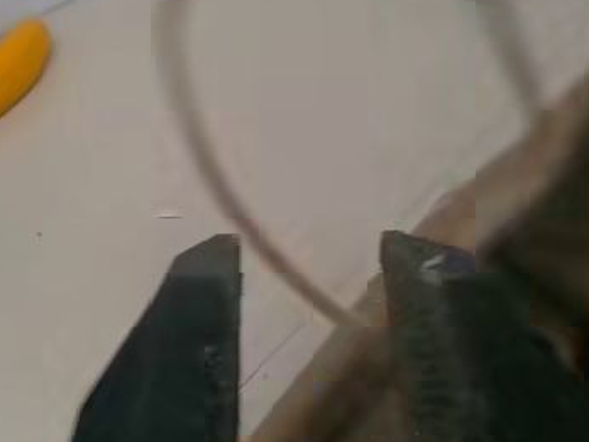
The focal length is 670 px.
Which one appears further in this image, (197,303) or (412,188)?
(412,188)

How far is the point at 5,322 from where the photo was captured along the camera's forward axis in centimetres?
32.5

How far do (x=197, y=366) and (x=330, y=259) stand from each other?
272mm

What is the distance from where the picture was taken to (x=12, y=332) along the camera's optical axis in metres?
0.320

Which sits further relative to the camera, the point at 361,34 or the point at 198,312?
the point at 361,34

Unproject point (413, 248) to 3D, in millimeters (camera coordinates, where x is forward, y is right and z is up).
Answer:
(95, 17, -4)

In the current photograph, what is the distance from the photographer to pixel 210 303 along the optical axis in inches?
3.04

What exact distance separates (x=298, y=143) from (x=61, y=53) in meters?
0.232

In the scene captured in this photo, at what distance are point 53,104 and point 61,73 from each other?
0.136 ft

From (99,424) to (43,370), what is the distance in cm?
26.1

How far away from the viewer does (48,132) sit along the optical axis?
0.438 metres

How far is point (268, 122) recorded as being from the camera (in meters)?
0.421

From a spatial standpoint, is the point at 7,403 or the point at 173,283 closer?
the point at 173,283

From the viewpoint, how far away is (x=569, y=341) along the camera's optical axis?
0.291 m

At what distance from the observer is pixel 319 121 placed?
1.373 ft

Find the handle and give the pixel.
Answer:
(198,146)

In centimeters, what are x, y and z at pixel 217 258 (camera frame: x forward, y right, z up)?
(8.9, -1.0, -0.5)

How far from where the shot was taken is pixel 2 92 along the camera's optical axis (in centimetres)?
45.5
